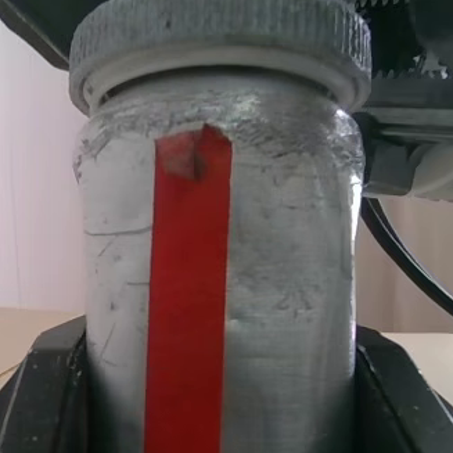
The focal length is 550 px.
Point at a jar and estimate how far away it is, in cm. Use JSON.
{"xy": [218, 384], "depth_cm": 6.4}
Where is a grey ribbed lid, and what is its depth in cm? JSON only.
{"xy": [218, 31], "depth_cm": 6.2}
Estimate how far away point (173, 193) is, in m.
0.065
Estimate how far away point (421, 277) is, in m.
0.206
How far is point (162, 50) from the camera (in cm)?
6.4
